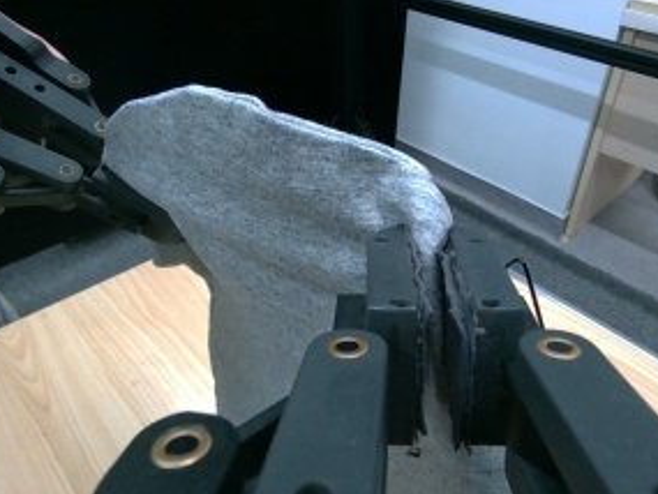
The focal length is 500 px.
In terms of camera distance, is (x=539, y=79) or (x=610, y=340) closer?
(x=610, y=340)

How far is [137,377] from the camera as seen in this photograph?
0.518 m

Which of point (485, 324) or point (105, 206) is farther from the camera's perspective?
point (105, 206)

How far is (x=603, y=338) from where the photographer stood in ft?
1.691

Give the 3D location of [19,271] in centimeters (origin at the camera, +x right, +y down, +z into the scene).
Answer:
(-90.5, 7.0, 158.2)

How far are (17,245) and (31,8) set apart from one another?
655 millimetres

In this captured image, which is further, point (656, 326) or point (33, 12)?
point (656, 326)

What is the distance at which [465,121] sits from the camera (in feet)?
5.513

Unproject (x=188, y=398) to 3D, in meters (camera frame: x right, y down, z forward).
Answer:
(-0.131, 0.143, 0.495)

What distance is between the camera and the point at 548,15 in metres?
1.276

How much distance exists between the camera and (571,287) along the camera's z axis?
1.393 meters

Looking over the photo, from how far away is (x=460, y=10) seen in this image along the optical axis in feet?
3.867

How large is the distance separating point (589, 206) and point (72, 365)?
152.7 centimetres

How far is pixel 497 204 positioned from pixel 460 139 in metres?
0.264

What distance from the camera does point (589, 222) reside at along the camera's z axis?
1.622 metres

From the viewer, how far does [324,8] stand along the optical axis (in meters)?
1.550

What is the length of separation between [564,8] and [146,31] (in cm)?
107.4
